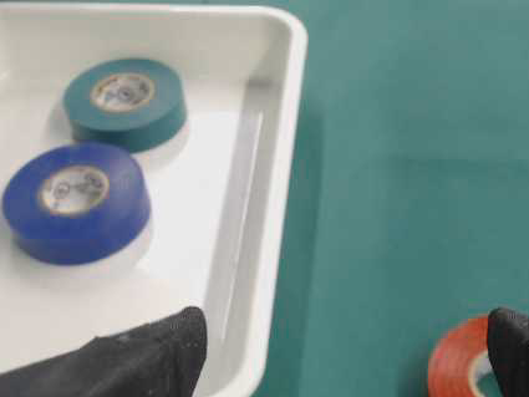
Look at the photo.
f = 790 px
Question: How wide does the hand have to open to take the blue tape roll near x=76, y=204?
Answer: 7.3 centimetres

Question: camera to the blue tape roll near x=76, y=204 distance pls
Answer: 43.8 centimetres

